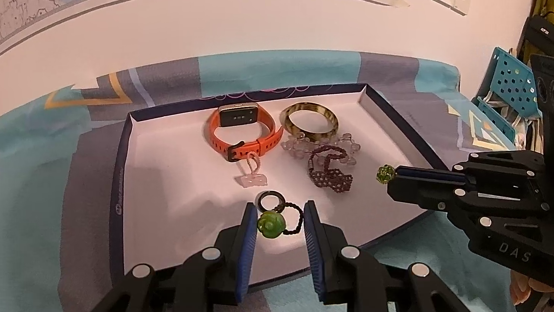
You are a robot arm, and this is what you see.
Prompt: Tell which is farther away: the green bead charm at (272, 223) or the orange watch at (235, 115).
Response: The more distant is the orange watch.

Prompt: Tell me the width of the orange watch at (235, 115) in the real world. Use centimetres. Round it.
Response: It's about 7 cm across.

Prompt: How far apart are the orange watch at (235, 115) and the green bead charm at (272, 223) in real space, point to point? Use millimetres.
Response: They're about 148 mm apart.

